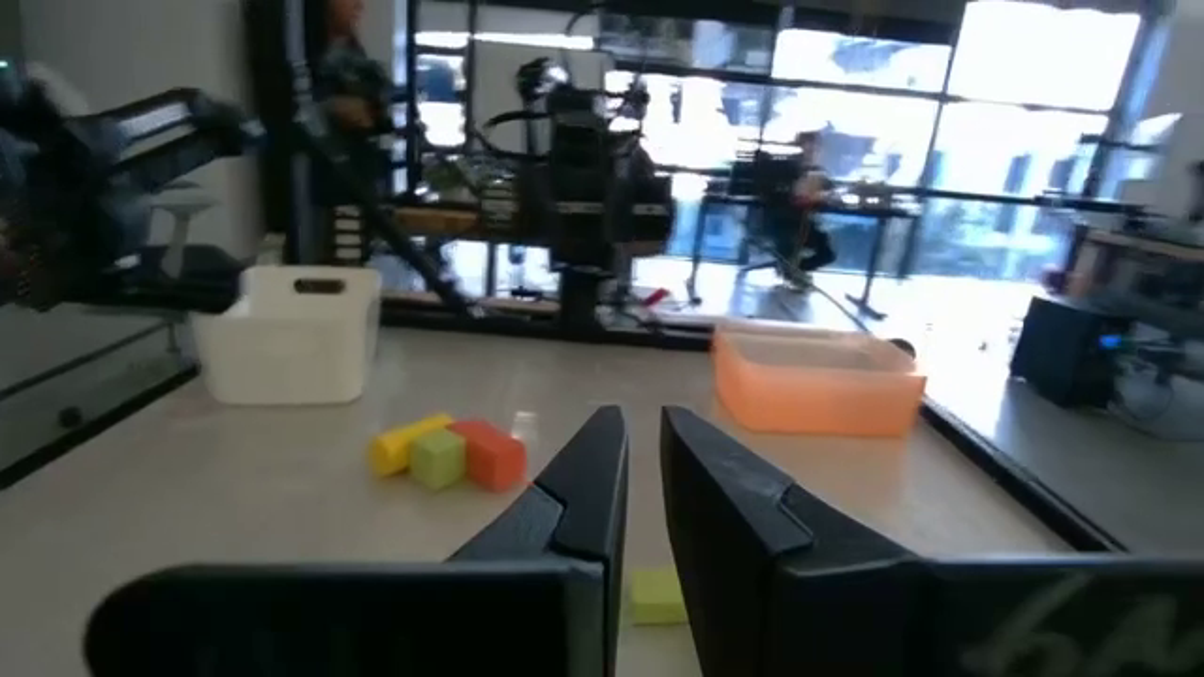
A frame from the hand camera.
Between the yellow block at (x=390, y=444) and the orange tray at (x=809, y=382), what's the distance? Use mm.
353 mm
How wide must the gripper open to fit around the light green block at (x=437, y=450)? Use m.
0.04 m
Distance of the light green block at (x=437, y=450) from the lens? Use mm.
421 mm
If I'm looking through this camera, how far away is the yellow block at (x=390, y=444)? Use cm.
43 cm
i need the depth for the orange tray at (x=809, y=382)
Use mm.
538 mm
